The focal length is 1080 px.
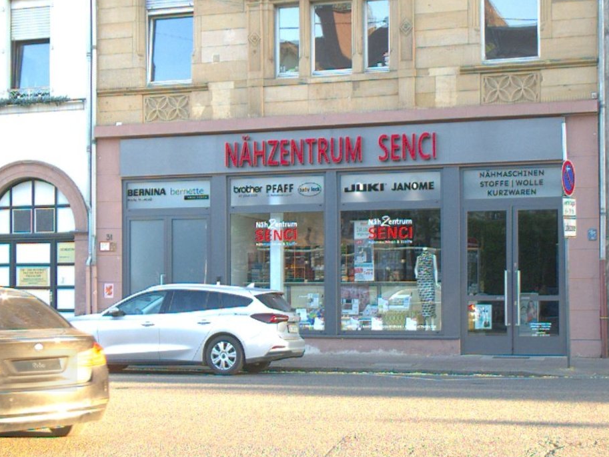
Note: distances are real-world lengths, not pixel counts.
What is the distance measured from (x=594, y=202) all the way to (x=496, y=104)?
2.61 m

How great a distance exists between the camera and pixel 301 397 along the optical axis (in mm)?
13389

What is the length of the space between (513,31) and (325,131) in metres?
8.77

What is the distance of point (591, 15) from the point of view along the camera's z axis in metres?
20.7

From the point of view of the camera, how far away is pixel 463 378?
1678cm

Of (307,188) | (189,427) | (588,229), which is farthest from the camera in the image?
(307,188)

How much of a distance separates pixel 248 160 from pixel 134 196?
109 inches

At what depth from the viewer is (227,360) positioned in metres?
17.7

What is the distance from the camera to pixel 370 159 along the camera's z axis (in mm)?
21603

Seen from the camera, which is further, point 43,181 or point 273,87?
point 43,181

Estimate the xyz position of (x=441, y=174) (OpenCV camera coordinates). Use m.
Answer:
(2.70, -1.02, 21.42)

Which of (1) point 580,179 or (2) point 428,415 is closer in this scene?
(2) point 428,415

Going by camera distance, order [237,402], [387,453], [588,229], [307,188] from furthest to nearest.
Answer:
[307,188] → [588,229] → [237,402] → [387,453]

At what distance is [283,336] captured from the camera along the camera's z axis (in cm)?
1774

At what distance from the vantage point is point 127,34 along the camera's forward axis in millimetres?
23386

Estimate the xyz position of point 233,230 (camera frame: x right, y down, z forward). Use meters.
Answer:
(-1.54, 0.04, 23.17)

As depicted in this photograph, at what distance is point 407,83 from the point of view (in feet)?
70.5

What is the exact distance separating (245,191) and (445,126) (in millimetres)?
4373

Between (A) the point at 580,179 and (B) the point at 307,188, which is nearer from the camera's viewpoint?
(A) the point at 580,179

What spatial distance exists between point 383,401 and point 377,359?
776 cm

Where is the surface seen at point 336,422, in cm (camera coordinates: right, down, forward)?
(32, 185, 1072)

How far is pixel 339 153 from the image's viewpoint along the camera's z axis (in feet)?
71.6

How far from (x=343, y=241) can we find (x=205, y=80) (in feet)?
16.5
